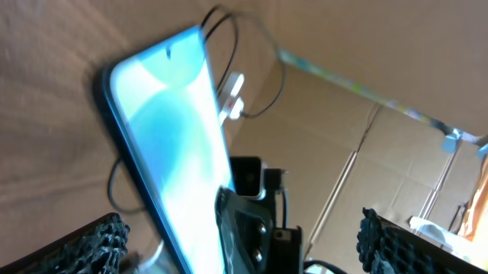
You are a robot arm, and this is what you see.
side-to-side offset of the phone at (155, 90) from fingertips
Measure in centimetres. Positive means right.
-3.1
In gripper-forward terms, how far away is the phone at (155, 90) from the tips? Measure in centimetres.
1.6
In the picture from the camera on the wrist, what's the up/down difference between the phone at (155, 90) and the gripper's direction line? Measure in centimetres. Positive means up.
4.9
